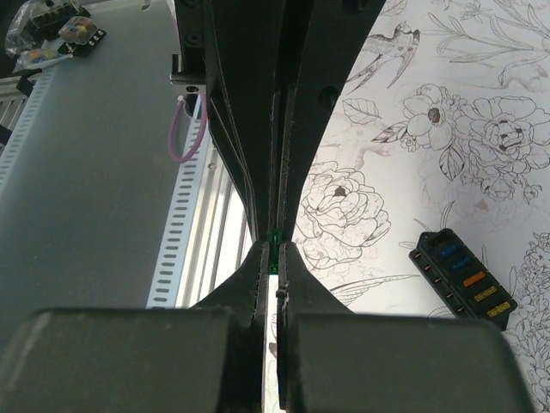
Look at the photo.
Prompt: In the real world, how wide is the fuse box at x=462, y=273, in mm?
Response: About 50 mm.

